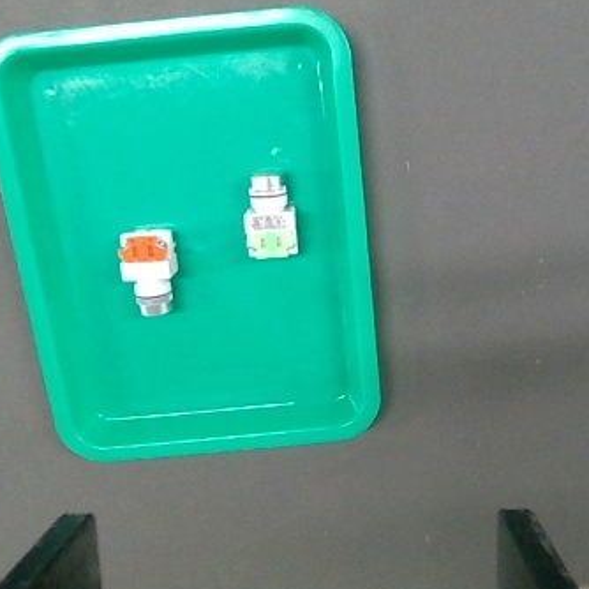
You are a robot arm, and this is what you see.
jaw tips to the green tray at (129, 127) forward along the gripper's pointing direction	0.36 meters.
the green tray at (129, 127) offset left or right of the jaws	0.15 meters to the left.
